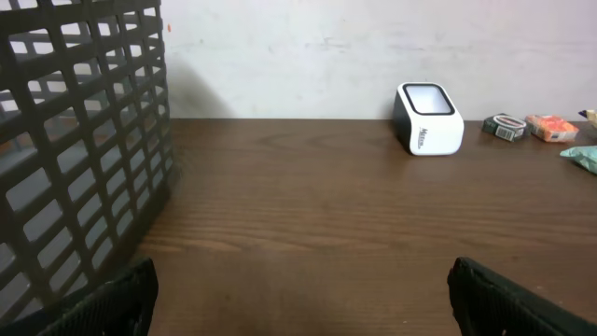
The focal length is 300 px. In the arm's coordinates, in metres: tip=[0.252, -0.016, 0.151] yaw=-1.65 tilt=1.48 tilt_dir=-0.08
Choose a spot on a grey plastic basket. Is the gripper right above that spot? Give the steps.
Grey plastic basket: at (86, 143)
Spot straight below the gripper: below the image
Gap right in the image: about -0.142 m
Gap up in the image: about 0.114 m
Image right, in the arm's axes = (cos(yaw), sin(yaw)) = (cos(-1.65), sin(-1.65)) = (-0.079, -0.997)
Image up, in the arm's axes = (-sin(yaw), cos(yaw)) = (0.997, -0.079)
Move = gap right * image right + gap up * image up = -0.142 * (-0.079, -0.997) + 0.114 * (0.997, -0.079) = (0.125, 0.133) m
New position = tip + move = (0.252, -0.016) + (0.125, 0.133) = (0.377, 0.117) m
Length of the move = sqrt(0.125^2 + 0.133^2) = 0.183 m
Lined up (within 0.02 m)? 0.183 >= 0.02, so no
